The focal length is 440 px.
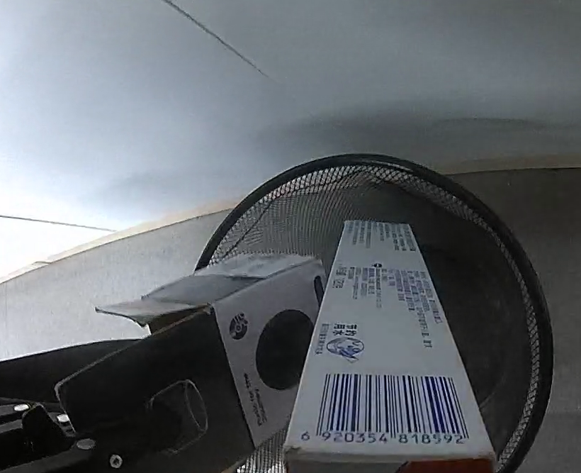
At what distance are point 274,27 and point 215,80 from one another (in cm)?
6.8

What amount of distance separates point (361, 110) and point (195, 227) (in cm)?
37.4

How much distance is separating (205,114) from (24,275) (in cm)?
84.2

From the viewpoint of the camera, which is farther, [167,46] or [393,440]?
[167,46]

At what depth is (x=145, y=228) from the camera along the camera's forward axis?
680 millimetres

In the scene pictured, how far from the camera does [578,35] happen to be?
209 mm

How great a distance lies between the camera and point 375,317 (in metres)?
0.122

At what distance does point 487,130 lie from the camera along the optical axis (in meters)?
0.375

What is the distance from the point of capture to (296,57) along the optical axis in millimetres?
265

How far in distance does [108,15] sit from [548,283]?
1.519 ft

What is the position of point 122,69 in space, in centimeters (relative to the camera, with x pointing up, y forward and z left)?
(11.2, 25.4, 11.1)

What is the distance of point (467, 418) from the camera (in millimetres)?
75

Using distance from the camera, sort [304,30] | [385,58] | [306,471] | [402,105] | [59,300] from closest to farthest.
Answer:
[306,471] < [304,30] < [385,58] < [402,105] < [59,300]

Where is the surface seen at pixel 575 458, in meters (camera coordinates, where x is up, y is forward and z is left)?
(-0.235, 0.358, -0.312)

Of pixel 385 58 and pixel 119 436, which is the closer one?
pixel 119 436

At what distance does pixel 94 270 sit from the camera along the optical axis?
0.763m

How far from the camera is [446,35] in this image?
9.26 inches

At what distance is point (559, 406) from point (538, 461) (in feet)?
0.226

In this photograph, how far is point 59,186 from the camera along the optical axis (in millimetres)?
433

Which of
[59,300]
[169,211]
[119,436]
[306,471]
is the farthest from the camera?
[59,300]

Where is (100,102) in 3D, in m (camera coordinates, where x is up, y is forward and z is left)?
(0.103, 0.288, 0.140)

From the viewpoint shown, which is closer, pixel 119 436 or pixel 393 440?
pixel 393 440

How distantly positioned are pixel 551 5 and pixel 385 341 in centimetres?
21.3
